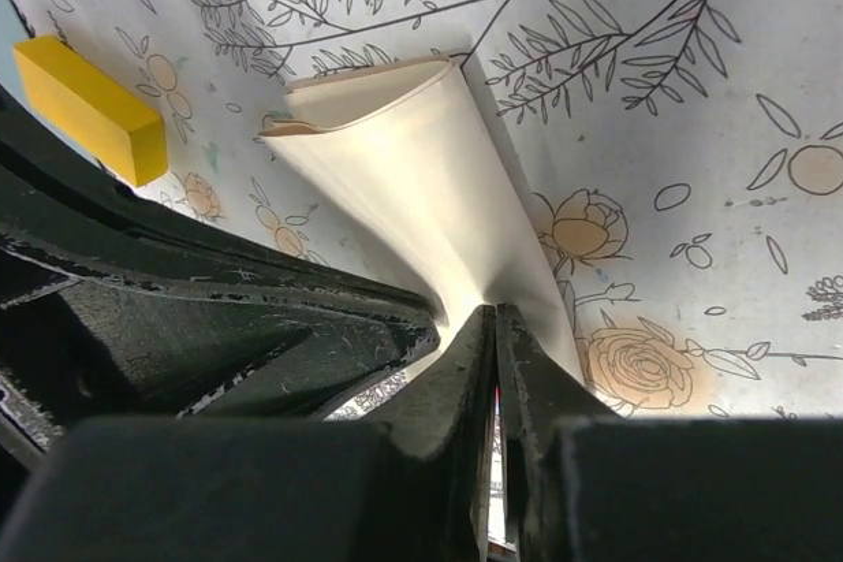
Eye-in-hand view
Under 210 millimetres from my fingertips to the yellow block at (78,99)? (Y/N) Y
